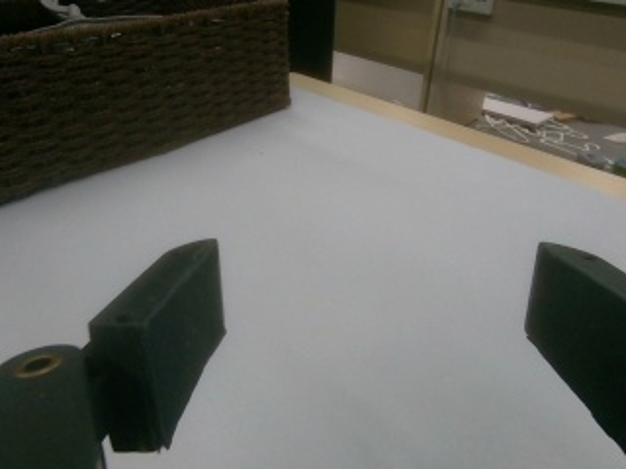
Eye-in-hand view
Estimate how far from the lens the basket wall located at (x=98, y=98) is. About 37.6 cm from the camera.
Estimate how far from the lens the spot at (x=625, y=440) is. About 7.0 cm from the camera.
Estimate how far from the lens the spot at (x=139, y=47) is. About 38.2 cm from the camera.
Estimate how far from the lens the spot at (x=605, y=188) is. About 42.0 cm from the camera.
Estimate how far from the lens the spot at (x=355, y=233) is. About 33.0 cm from the camera.
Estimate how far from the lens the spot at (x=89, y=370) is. About 6.9 cm from the camera.
